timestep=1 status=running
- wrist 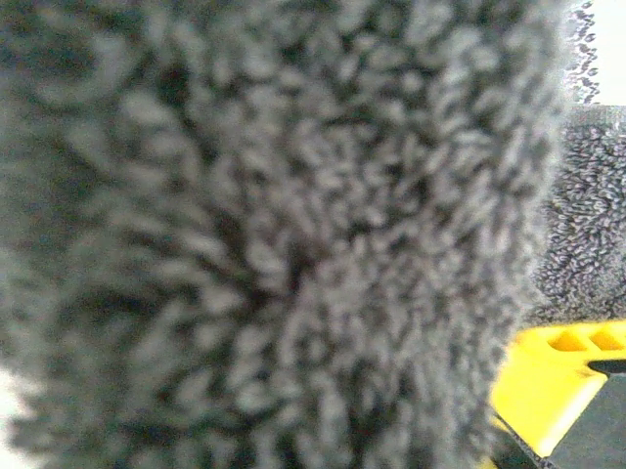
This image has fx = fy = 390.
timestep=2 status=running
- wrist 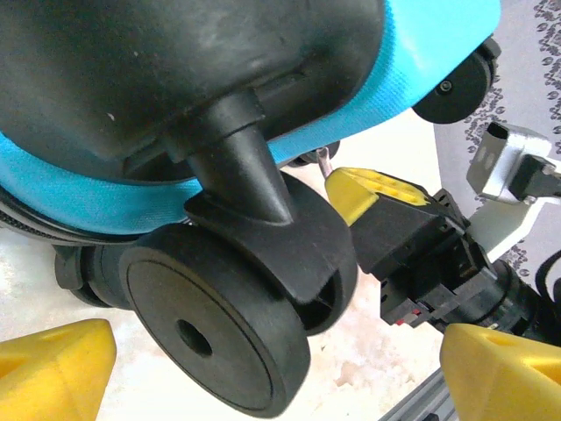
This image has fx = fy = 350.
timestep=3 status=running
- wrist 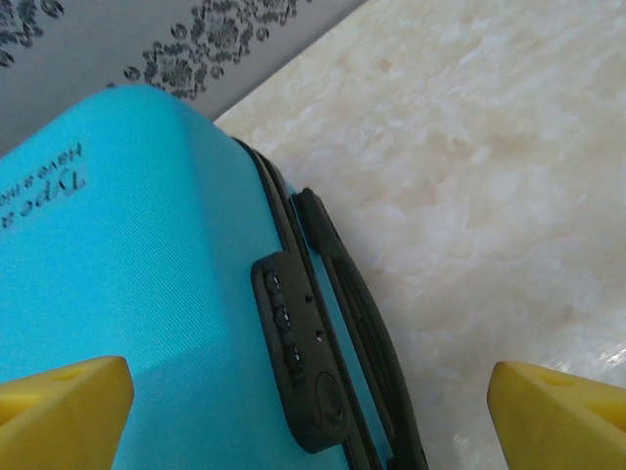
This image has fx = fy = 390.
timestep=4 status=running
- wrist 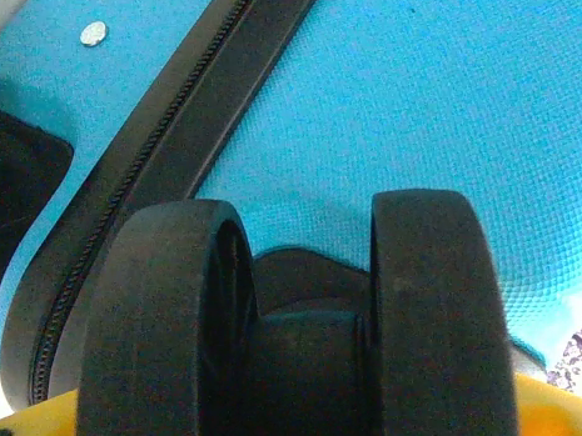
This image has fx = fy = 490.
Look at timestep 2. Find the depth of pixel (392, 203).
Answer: The depth is 20.7 centimeters.
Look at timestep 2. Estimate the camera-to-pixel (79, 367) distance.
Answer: Looks like 7.9 centimeters.
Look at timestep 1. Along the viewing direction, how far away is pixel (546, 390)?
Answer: The depth is 11.4 centimeters.
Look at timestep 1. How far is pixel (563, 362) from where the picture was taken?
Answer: It's roughly 11.3 centimeters from the lens.
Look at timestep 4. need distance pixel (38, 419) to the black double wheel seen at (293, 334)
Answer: Estimated: 4.1 centimeters.
